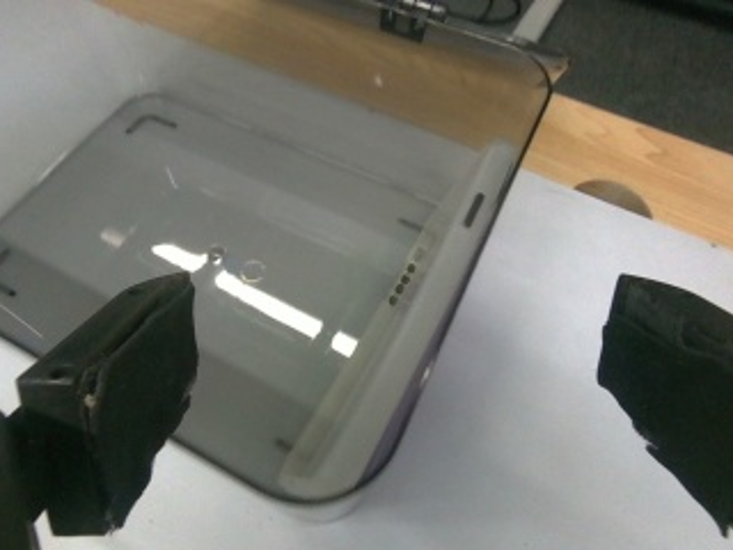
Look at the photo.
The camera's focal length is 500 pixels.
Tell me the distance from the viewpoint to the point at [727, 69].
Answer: About 51.8 inches
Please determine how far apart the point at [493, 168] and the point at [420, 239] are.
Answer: About 2.6 inches
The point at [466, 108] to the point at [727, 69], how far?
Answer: About 55.1 inches
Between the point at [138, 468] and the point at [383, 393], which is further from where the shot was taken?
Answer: The point at [383, 393]
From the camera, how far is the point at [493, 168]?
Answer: About 11.1 inches
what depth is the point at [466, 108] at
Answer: About 12.0 inches
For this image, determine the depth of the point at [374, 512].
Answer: About 7.6 inches
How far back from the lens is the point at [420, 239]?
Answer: About 10.1 inches
